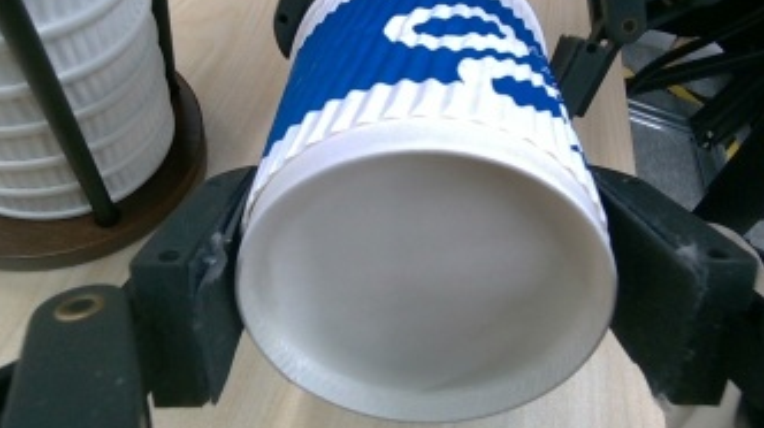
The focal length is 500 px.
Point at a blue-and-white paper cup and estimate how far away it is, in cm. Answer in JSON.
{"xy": [426, 265], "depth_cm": 7.3}
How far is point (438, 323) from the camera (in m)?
0.078
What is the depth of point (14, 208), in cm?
16.5
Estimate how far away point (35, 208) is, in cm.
16.5
